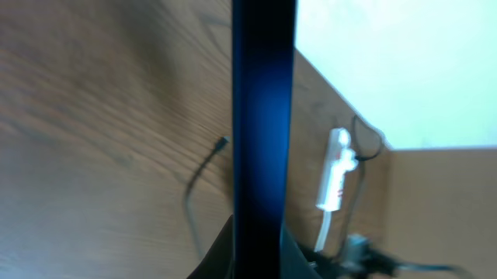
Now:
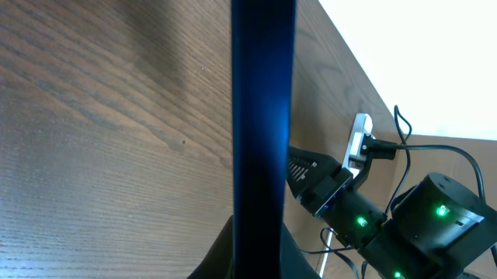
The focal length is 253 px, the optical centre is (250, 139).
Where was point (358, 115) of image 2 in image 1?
[333, 130]
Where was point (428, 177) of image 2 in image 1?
moved
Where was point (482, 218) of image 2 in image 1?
moved
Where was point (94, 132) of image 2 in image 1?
[29, 146]
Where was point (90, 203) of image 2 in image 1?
[22, 218]
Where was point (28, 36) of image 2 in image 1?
out of view
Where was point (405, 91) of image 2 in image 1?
[379, 105]
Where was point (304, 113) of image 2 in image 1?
hidden
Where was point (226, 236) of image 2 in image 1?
on the gripper
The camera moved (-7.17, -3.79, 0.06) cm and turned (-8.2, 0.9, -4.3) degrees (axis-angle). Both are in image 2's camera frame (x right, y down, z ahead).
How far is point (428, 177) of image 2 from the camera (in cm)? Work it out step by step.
In image 1: it moved, so can't triangulate
Depth by eye: about 24.6 cm
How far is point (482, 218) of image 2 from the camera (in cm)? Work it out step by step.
In image 1: it moved, so can't triangulate
Depth by eye: about 21.5 cm
